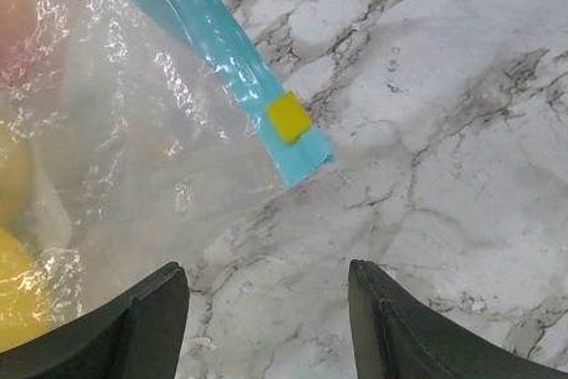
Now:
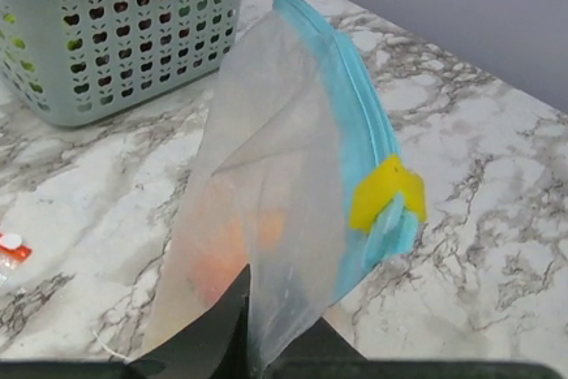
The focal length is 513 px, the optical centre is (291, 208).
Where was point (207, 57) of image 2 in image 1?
out of view
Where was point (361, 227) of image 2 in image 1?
moved
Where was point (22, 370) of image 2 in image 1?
on the gripper
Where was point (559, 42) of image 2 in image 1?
out of view
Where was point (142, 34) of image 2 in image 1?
out of view
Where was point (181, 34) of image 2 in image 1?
out of view
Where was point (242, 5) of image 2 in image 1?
out of view
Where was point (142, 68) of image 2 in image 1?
out of view
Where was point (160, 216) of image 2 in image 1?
hidden
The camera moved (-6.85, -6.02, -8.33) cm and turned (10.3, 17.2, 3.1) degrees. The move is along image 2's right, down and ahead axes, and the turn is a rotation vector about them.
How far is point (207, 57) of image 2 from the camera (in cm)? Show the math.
Match in image 1: out of view, so can't triangulate
Depth by eye ≈ 54.9 cm
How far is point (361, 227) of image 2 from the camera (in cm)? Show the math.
Match in image 1: it moved, so can't triangulate
Depth by eye ≈ 9.1 cm
